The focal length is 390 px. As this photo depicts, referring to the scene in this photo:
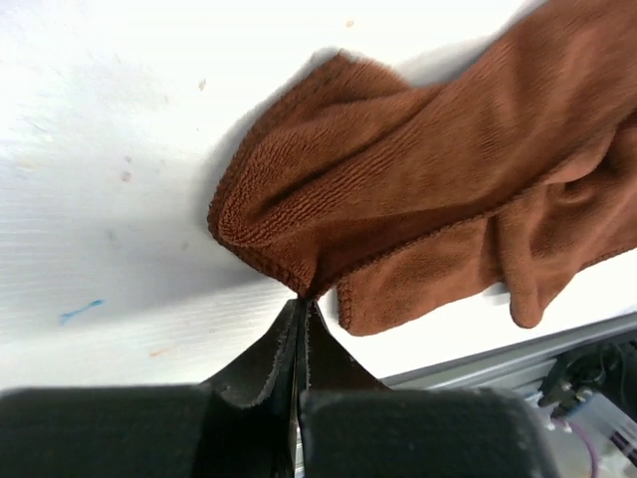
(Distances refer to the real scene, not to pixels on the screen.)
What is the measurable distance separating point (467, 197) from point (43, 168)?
6.01 inches

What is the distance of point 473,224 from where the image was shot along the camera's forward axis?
186 millimetres

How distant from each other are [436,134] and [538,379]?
0.320 metres

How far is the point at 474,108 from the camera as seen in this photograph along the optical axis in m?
0.146

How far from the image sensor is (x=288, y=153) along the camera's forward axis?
5.04 inches

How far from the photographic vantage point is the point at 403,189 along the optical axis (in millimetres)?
151

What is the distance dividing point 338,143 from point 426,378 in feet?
0.648

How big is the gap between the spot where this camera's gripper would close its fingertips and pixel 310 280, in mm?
16

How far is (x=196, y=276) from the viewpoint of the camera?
5.81 inches

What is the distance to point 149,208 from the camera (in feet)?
0.414

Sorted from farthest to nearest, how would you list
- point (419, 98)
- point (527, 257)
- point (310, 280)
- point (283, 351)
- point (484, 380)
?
point (484, 380) → point (527, 257) → point (310, 280) → point (419, 98) → point (283, 351)

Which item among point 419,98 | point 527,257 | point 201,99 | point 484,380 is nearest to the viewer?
point 201,99

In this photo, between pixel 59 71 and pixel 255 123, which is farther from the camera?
pixel 255 123

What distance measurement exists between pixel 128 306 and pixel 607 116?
8.42 inches

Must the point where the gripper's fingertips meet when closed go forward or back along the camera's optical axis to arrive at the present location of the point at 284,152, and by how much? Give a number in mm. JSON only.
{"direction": "back", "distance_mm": 21}

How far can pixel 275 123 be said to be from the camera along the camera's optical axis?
0.126 m

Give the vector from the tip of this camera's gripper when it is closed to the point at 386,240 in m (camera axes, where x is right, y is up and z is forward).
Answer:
(0.035, 0.025, 0.020)

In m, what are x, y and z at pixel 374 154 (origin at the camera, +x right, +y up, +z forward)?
(0.018, 0.031, 0.137)

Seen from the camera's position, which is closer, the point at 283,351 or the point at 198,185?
the point at 283,351

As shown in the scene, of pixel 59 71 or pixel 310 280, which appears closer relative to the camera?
pixel 59 71

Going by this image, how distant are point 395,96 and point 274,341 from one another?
9.0cm

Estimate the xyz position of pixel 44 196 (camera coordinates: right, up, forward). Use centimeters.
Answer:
(-8.1, 1.3, 11.1)

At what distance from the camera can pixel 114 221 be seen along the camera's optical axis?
4.86 inches

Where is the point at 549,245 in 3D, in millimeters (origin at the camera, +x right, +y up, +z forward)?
(128, -2, 219)

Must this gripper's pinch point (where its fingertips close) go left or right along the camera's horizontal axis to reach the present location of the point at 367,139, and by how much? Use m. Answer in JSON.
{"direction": "right", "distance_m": 0.023}

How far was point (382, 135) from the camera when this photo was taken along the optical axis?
0.457ft

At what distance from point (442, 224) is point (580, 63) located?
0.275 ft
